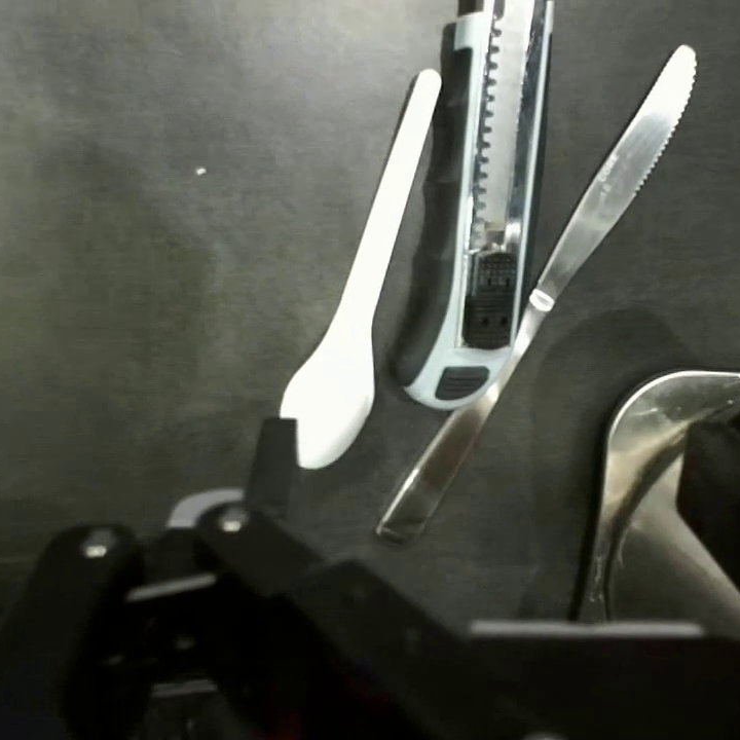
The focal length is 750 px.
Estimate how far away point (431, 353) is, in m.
0.268
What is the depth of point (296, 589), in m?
0.092
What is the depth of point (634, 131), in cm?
28.0
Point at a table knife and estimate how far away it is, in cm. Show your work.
Pixel: (623, 173)
Endpoints: (390, 541), (695, 59)
Span in the image = √((695 - 390)² + (541 - 59)²) = 570 px
Physical span ≈ 21.8 cm
Depth = focal length × physical span / span in the image = 750 × 21.8 / 570 = 28.7 cm
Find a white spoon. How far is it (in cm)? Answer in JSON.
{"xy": [330, 389], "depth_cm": 28.0}
